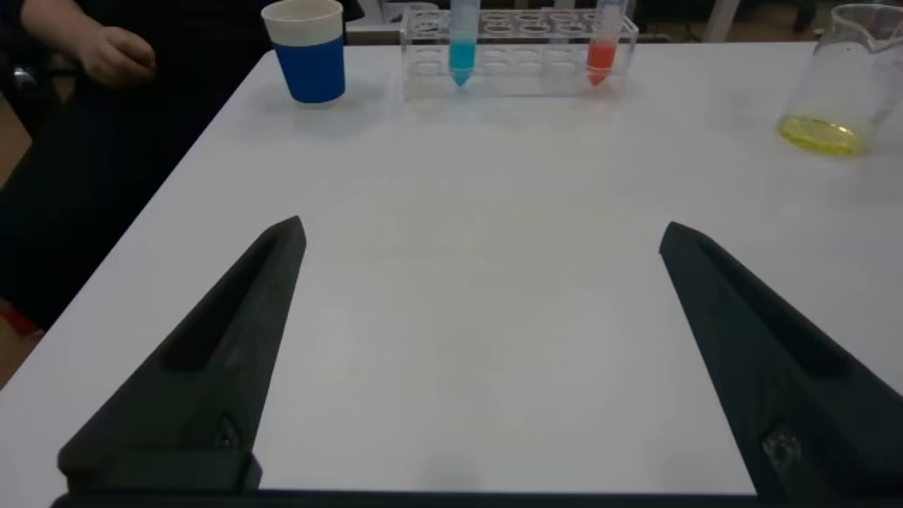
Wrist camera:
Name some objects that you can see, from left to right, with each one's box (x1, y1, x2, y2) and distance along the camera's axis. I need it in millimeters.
blue and white cup: [261, 0, 346, 106]; 426 mm
clear plastic tube rack: [401, 8, 638, 100]; 575 mm
blue liquid test tube: [449, 0, 480, 86]; 462 mm
glass beaker: [779, 4, 903, 155]; 371 mm

